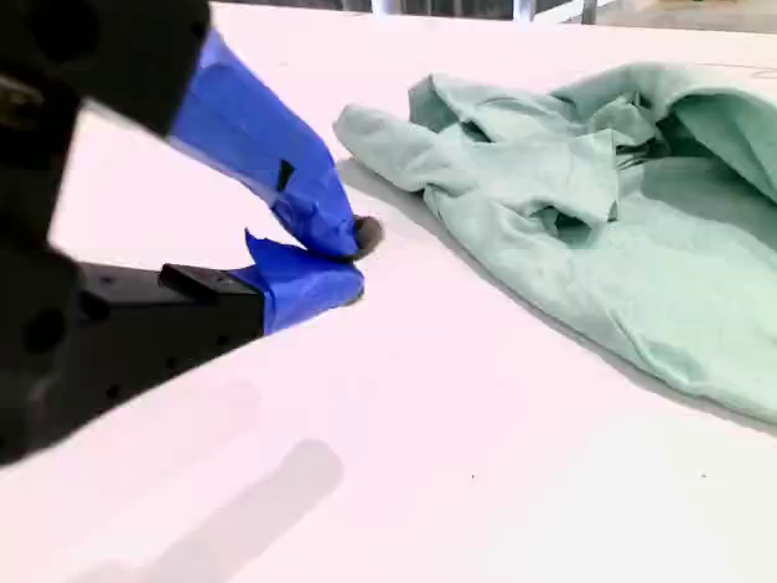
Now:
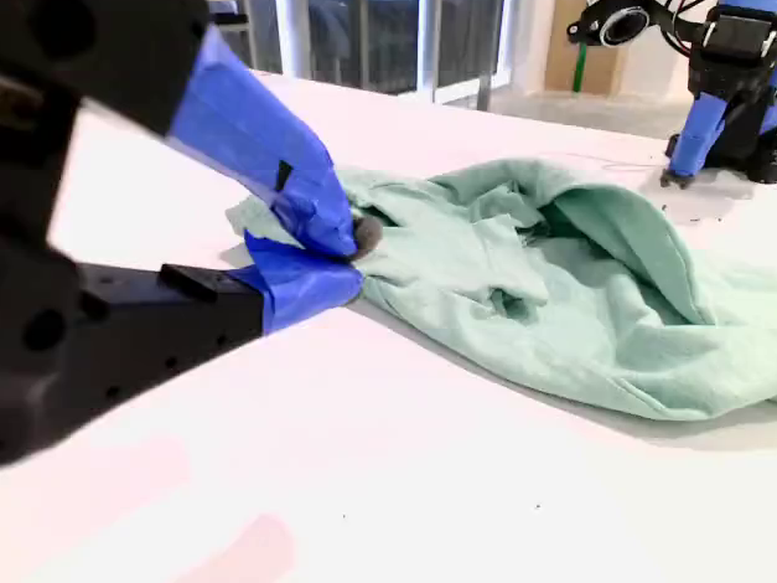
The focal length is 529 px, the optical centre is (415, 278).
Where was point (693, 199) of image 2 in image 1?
out of view
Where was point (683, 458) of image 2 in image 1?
out of view
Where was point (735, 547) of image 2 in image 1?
out of view
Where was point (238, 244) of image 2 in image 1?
hidden
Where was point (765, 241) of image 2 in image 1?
out of view
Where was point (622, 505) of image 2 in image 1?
out of view
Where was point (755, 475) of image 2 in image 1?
out of view
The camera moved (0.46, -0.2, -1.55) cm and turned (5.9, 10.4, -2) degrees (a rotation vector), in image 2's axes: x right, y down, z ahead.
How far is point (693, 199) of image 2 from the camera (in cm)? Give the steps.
Match in image 1: out of view, so can't triangulate
Depth ≈ 31.3 cm
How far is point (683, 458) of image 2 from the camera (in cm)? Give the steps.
Match in image 1: out of view, so can't triangulate
Depth ≈ 14.2 cm
